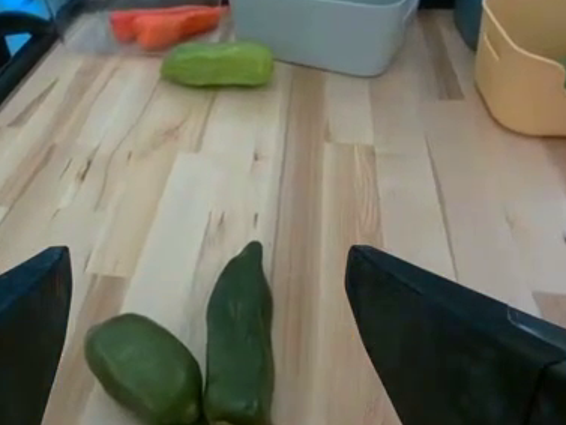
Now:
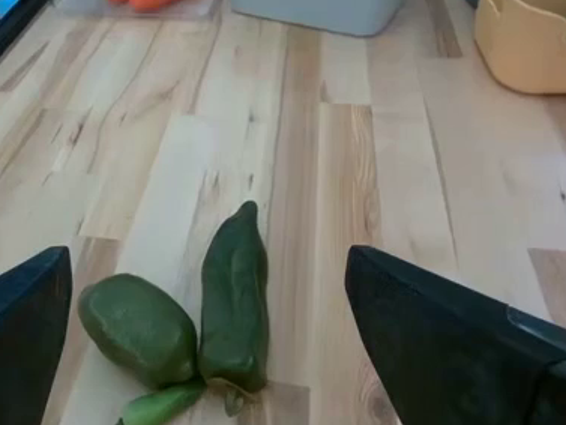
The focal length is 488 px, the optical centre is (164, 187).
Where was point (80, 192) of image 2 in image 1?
[87, 229]
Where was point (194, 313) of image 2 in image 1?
[199, 354]
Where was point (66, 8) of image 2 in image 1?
[76, 46]
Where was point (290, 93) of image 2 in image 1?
[294, 133]
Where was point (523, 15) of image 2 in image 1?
[521, 61]
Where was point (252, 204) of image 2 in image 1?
[257, 245]
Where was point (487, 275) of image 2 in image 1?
hidden
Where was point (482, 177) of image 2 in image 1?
[485, 219]
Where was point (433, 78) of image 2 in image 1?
[434, 119]
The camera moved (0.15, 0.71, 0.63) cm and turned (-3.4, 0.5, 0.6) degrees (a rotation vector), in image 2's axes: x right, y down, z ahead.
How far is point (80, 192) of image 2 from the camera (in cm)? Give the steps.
Match in image 1: (87, 229)
Lens distortion: small
Corrected for the turn = (87, 229) rotated by (3.4, -0.5, -0.6) degrees = (83, 201)
Disparity in y = 201 - 192 = 9 px, too small to triangulate
Estimated depth: about 39.2 cm
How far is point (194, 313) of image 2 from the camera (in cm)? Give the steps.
Match in image 1: (199, 354)
Lens distortion: small
Corrected for the turn = (199, 354) rotated by (3.4, -0.5, -0.6) degrees = (196, 322)
Disparity in y = 322 - 313 = 9 px, too small to triangulate
Estimated depth: about 30.4 cm
